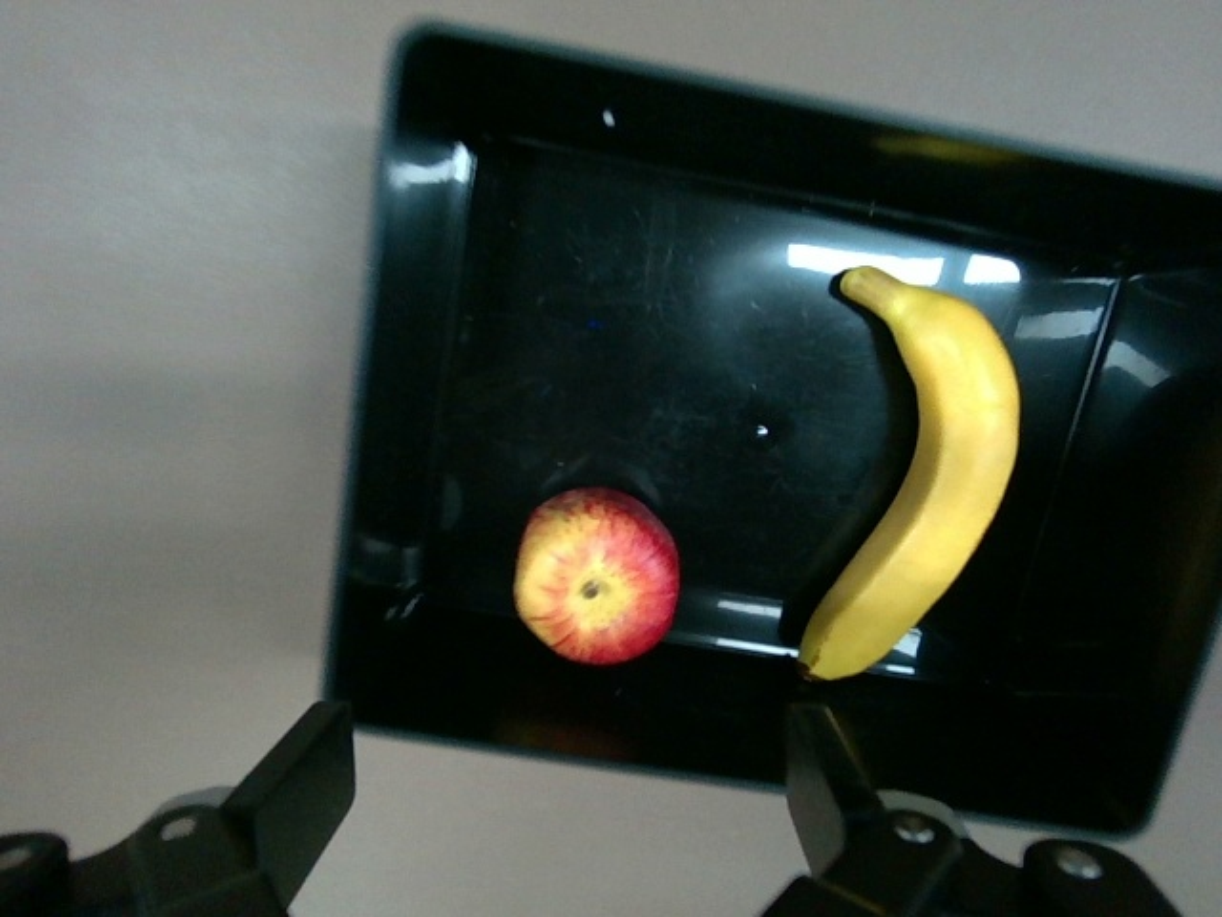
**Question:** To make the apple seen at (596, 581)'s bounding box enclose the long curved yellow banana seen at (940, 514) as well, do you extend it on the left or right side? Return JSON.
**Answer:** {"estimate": "right"}

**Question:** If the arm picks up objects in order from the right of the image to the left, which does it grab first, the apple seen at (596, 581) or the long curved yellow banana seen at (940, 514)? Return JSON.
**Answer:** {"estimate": "the long curved yellow banana"}

